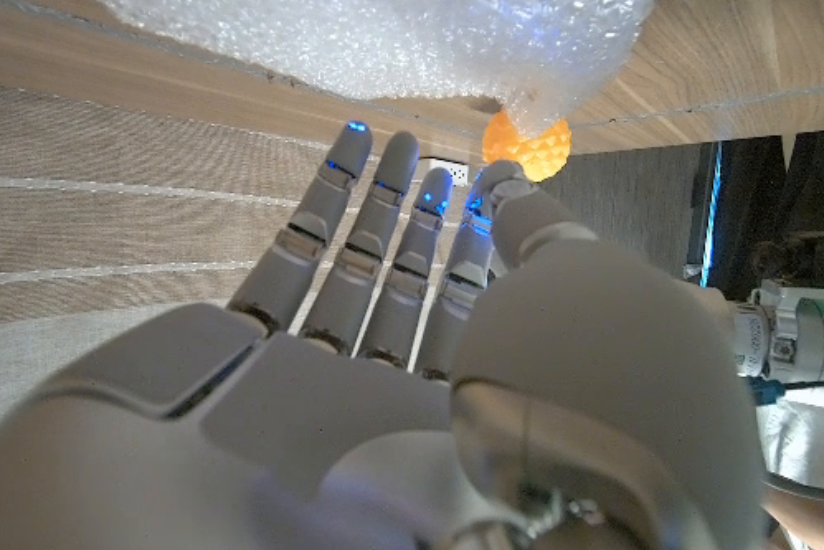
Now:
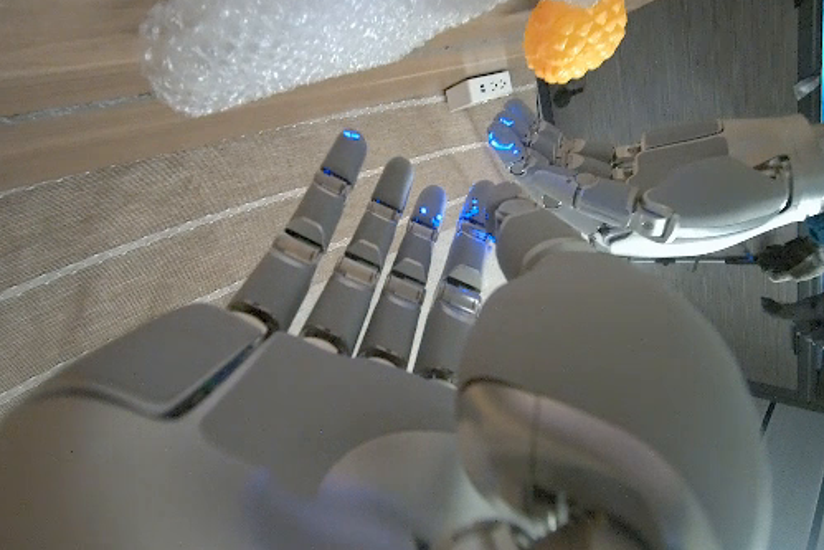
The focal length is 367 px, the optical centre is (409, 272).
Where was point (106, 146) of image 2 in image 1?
[15, 60]
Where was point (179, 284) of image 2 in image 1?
[50, 245]
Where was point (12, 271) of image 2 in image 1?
out of view
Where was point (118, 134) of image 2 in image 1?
[34, 52]
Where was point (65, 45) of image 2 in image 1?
out of view
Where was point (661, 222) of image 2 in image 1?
moved
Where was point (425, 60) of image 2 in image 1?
[395, 120]
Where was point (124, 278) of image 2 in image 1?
out of view
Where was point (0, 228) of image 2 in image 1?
out of view
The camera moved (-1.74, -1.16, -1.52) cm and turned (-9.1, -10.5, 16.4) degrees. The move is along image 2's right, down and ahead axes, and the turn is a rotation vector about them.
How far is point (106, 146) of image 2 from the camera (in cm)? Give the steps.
Same point in image 1: (15, 60)
Lens distortion: small, but non-square pixels can throw off triangulation
Estimated depth ~ 40.1 cm
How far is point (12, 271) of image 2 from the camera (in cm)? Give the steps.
Same point in image 1: out of view, so can't triangulate
Estimated depth ~ 46.7 cm
